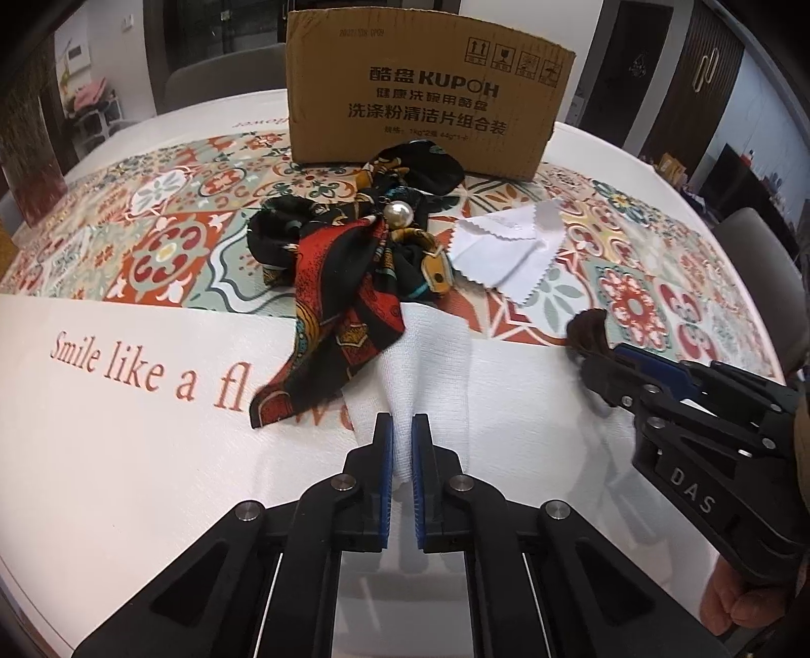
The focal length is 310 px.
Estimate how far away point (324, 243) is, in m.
0.109
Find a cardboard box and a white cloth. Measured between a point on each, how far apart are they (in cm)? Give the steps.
Cardboard box: pixel (375, 78), depth ≈ 17.4 cm
White cloth: pixel (423, 373), depth ≈ 13.5 cm
Difference in the image plane ≈ 21.9 cm
Depth difference = 17.4 − 13.5 = 3.9 cm
Distance = √(difference in the image plane² + depth difference²) = √(21.9² + 3.9²) = 22.2 cm
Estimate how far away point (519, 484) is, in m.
0.125
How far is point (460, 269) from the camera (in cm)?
18.0
